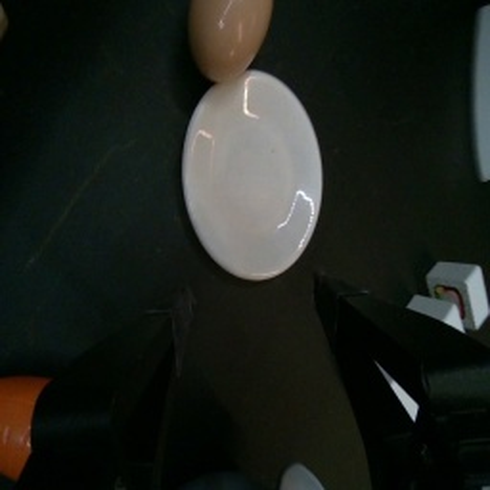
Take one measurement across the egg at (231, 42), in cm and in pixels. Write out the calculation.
Actual size: about 4.2 cm
Edge pixels: (190, 42), (261, 42)
Apparent size = 261 - 190 = 71 px
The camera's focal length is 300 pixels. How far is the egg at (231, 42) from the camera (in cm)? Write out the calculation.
Depth = focal length * actual size / apparent size = 300 * 4.2 / 71 = 17.7 cm
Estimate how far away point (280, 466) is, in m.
0.225
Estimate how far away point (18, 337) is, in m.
0.156
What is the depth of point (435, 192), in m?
0.312
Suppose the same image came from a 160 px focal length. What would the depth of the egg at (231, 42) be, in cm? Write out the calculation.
Depth = focal length * actual size / apparent size = 160 * 4.2 / 71 = 9.5 cm
